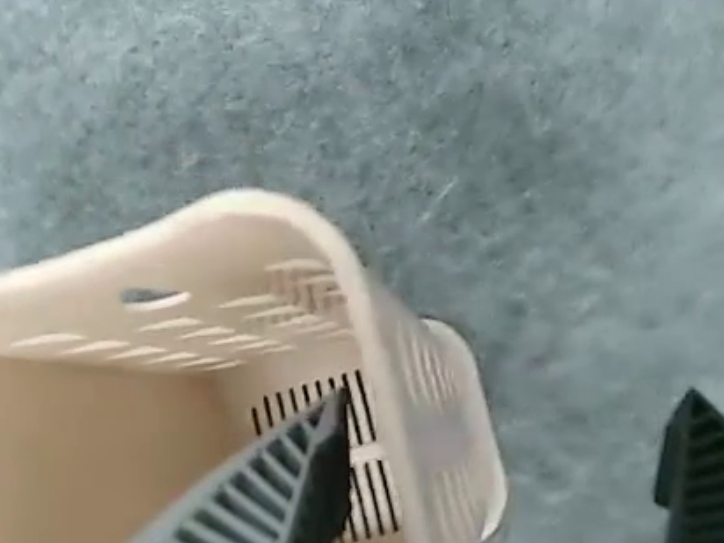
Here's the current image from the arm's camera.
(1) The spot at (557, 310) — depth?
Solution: 26.6 cm
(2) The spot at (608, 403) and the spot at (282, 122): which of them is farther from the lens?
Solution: the spot at (282, 122)
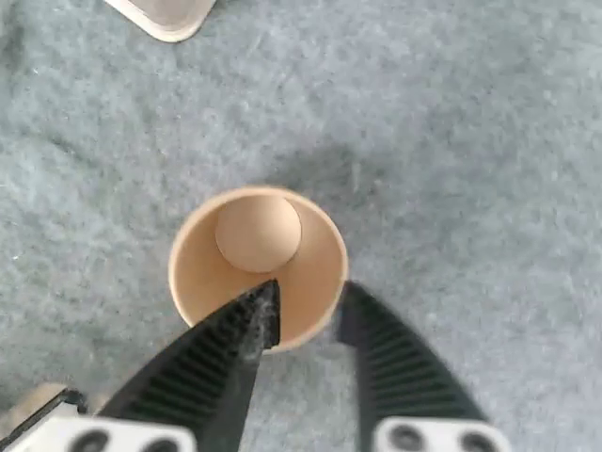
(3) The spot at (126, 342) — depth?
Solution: 26.3 cm
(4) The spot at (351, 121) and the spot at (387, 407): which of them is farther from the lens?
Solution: the spot at (351, 121)
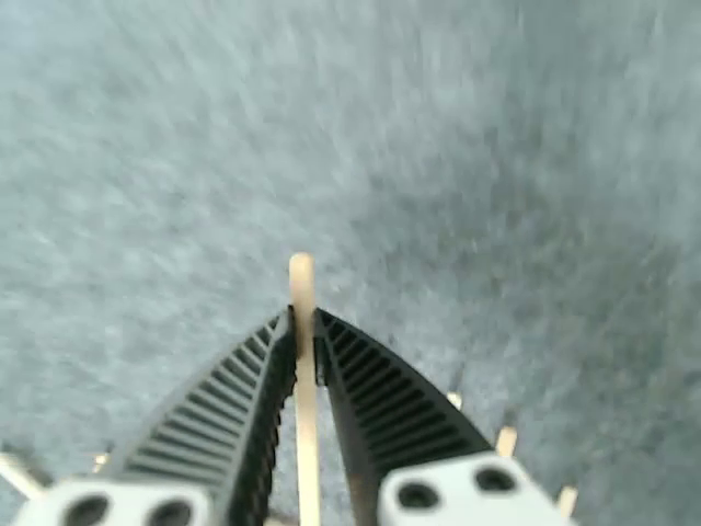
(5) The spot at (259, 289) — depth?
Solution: 20.0 cm
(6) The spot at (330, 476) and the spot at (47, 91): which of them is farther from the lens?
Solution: the spot at (47, 91)
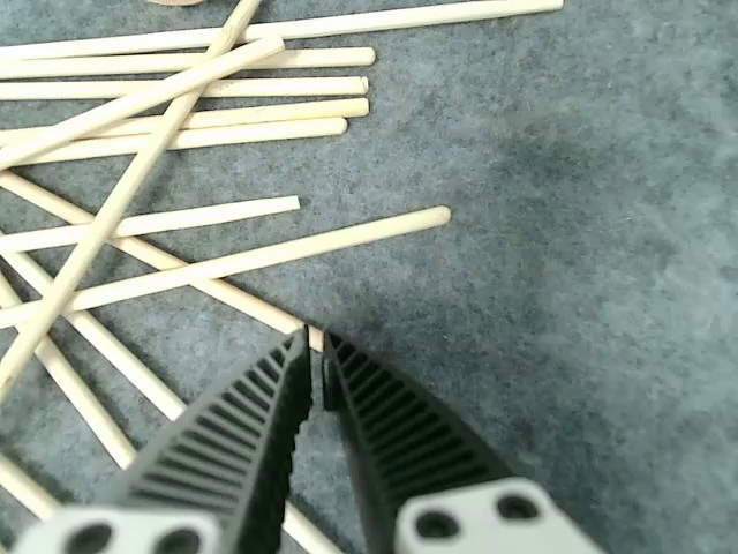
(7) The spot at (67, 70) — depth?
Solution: 17.8 cm
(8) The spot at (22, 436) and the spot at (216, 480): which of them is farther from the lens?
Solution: the spot at (22, 436)
